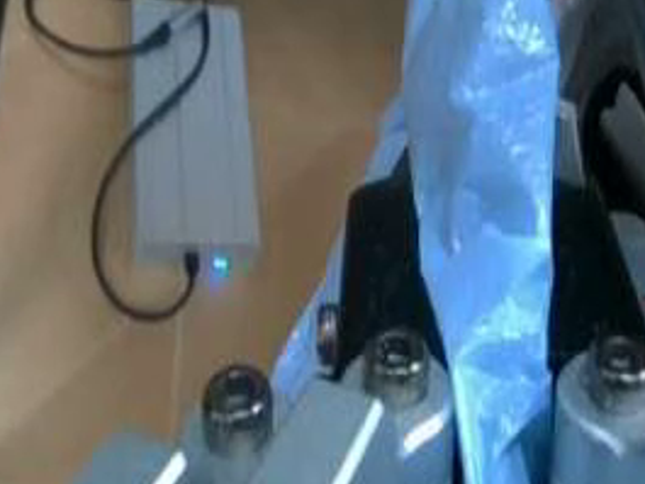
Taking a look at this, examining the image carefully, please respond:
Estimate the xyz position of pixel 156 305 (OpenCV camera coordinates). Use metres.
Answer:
(-0.175, 0.050, 0.879)

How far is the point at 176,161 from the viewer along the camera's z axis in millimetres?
911

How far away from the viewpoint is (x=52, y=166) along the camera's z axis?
89.8 cm

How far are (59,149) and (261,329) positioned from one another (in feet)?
0.888

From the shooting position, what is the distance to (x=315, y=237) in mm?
973

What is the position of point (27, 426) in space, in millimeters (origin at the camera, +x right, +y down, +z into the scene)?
(-278, 131, 797)

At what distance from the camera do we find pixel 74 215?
0.886 meters

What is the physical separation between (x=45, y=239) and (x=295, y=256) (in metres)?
0.275

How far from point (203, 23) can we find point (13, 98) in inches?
8.87

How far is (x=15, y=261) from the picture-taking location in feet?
2.787

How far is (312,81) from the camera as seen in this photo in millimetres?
1059

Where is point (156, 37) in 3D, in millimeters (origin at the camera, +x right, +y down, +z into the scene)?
(-195, -184, 959)

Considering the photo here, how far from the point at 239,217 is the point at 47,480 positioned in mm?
280

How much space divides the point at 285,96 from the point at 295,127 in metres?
0.037

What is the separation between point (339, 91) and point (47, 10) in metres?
0.369

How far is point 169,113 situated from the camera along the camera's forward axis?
0.930 metres

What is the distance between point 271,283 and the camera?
0.932 metres

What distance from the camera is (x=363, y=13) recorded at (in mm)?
1134
